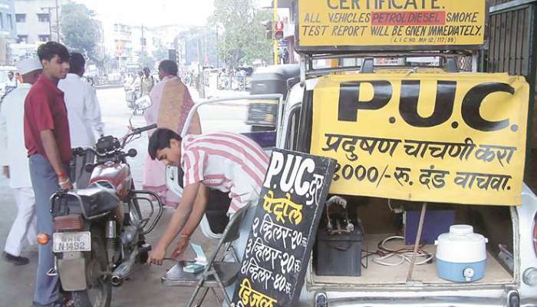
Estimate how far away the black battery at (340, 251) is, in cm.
314.8
